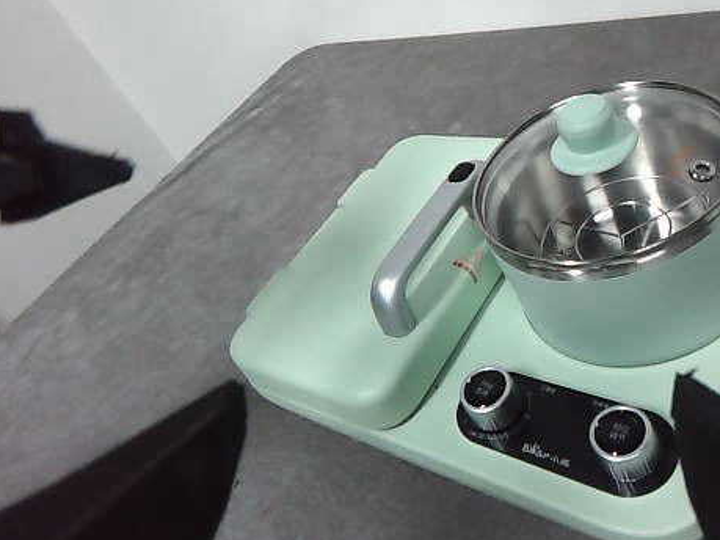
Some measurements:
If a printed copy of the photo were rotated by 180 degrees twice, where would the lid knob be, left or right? right
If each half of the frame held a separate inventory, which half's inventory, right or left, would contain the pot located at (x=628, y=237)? right
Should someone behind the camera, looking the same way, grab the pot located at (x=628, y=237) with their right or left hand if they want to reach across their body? left
